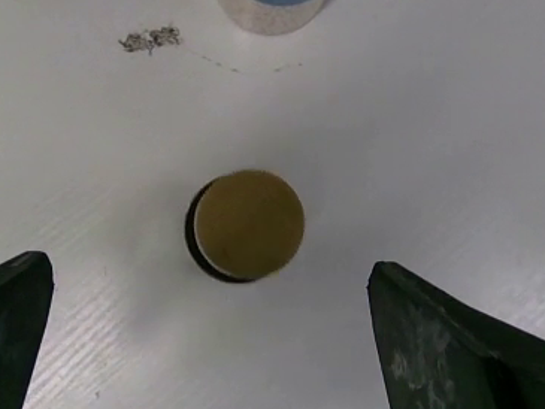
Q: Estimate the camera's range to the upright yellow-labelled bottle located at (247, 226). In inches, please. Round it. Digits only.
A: 6
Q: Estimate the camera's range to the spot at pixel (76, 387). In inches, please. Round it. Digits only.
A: 11
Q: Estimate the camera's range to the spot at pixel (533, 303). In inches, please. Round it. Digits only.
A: 12
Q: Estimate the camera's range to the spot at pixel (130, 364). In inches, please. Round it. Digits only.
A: 11
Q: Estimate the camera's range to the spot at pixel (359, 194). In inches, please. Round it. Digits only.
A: 12
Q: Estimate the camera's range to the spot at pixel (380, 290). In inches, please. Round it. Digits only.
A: 6
